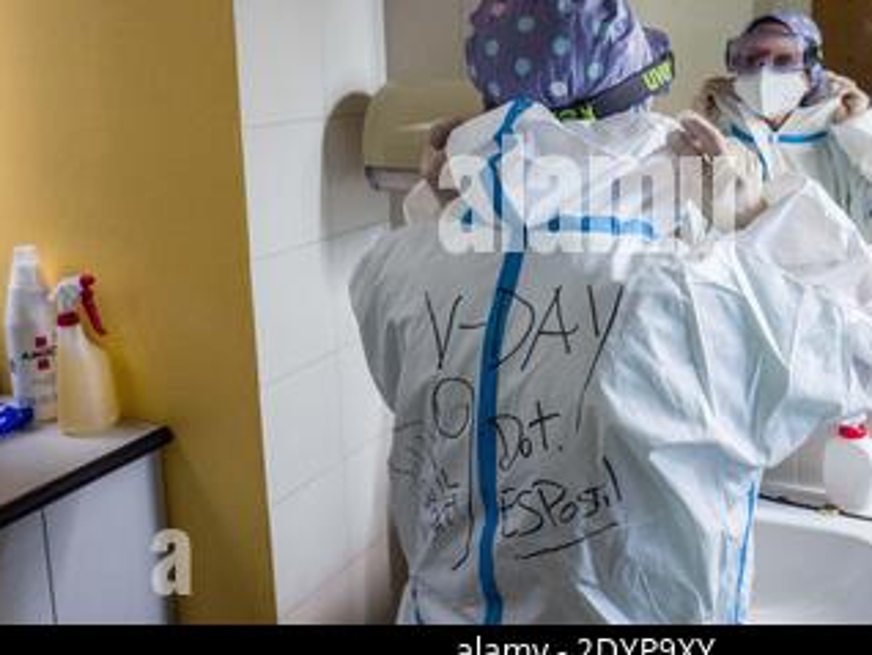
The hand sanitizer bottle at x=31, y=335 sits 2.16 m from the camera.
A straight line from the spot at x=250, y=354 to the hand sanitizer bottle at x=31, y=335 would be 0.35 m long.
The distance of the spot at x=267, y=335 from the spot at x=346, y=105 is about 0.39 m.
